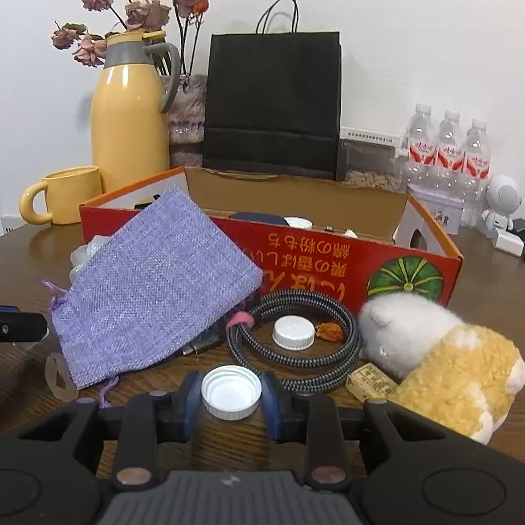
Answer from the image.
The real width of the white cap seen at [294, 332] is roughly 29 mm.
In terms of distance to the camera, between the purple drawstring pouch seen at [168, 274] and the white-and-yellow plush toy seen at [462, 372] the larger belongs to the purple drawstring pouch.
